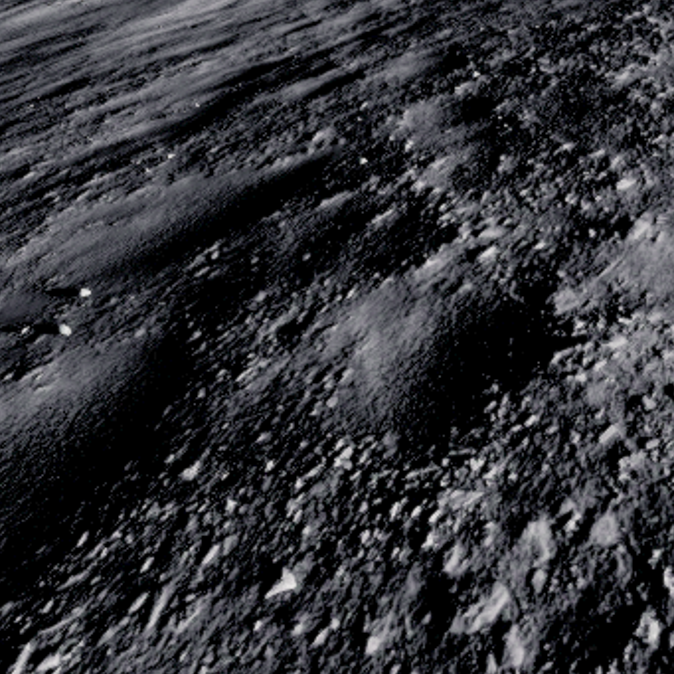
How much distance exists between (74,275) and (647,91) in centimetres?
302

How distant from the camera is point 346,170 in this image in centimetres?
337

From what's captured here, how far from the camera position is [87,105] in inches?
291

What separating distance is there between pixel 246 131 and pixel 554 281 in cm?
336

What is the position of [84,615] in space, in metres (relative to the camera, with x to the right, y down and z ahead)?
(-0.53, 0.60, 1.55)

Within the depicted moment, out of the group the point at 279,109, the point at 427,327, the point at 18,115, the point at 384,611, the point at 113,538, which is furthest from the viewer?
the point at 18,115

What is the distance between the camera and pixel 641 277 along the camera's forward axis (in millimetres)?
1801

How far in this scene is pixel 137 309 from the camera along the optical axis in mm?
2771

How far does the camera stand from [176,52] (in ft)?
30.5

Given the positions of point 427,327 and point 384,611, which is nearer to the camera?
point 384,611

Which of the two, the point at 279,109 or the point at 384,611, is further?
the point at 279,109

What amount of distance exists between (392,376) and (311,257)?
964mm

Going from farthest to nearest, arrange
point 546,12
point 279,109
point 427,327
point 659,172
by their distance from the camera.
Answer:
point 546,12
point 279,109
point 659,172
point 427,327

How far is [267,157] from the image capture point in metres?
3.98

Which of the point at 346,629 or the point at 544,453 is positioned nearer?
the point at 346,629

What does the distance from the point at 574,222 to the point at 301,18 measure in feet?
28.3

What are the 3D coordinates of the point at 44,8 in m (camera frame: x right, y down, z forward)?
(-8.65, -10.01, 20.38)

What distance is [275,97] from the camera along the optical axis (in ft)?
18.0

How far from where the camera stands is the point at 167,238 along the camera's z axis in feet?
11.0

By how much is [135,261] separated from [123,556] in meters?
1.84

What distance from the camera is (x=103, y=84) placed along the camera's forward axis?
8355 mm

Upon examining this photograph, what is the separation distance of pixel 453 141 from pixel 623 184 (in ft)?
3.87

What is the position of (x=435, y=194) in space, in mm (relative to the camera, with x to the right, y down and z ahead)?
(455, -646, 2787)
